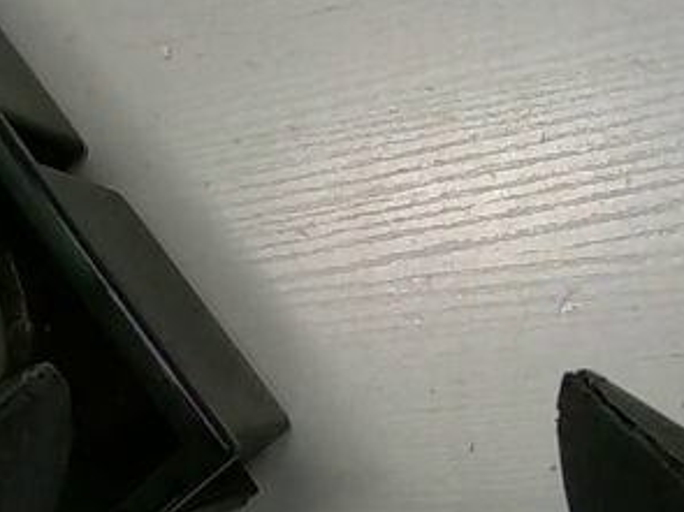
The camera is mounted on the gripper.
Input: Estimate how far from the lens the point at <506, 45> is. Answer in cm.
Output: 28 centimetres
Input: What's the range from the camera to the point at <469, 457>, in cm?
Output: 27 centimetres
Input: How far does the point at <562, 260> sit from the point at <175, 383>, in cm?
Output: 12 centimetres
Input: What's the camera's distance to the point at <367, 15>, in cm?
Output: 30 centimetres
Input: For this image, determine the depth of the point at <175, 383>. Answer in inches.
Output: 9 inches
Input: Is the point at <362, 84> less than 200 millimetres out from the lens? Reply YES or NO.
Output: NO
